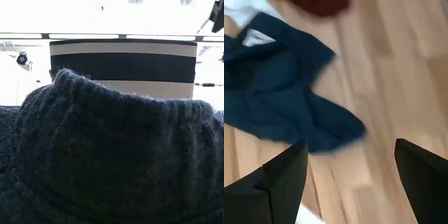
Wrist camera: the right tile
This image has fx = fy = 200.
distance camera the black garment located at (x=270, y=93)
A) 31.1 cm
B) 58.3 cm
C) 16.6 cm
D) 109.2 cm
A) 31.1 cm
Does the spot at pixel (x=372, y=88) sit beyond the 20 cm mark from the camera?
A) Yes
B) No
A) Yes
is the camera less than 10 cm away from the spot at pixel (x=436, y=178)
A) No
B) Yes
B) Yes
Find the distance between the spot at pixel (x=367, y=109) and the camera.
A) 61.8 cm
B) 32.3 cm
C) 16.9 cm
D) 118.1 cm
B) 32.3 cm
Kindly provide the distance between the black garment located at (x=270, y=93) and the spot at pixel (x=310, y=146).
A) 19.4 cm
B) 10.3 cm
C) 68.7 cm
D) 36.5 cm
B) 10.3 cm
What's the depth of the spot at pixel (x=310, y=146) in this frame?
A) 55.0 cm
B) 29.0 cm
B) 29.0 cm
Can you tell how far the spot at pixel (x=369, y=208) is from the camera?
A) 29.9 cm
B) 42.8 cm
A) 29.9 cm
